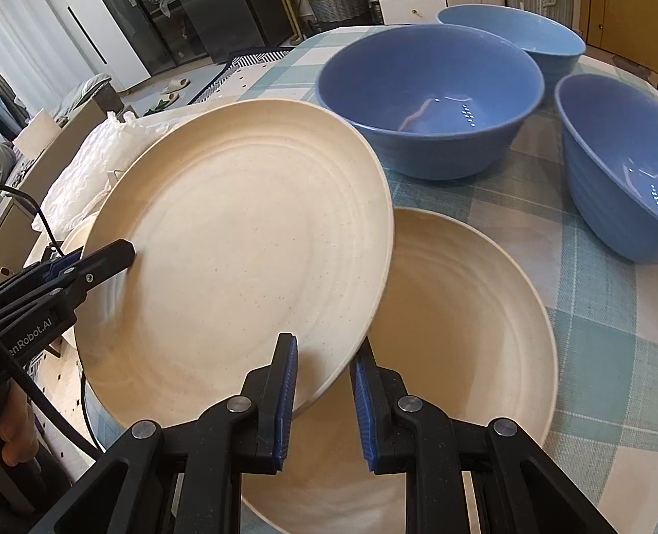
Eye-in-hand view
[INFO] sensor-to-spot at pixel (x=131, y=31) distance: 70.4 in
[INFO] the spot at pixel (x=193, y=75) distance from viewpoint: 79.1 in
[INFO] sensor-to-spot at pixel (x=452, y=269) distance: 7.0 in
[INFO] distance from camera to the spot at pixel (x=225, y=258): 6.3 in
